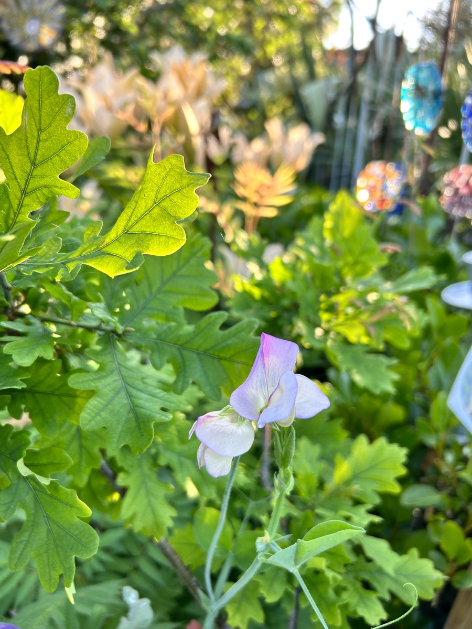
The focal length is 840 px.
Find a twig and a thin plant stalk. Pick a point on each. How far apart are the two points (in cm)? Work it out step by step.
Twig: pixel (70, 323), depth ≈ 39.8 cm
Thin plant stalk: pixel (220, 528), depth ≈ 38.9 cm
Offset in the image plane ≈ 11.9 cm
Depth offset = 39.8 - 38.9 = 0.9 cm
Total distance = sqrt(offset in the image plane^2 + depth offset^2) = sqrt(11.9^2 + 0.9^2) = 11.9 cm
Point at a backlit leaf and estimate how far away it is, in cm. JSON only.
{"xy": [143, 220], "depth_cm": 36.2}
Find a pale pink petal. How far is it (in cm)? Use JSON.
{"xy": [264, 375], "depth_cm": 35.4}
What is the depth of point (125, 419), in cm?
36.9
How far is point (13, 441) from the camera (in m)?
0.374
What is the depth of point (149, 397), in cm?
37.6
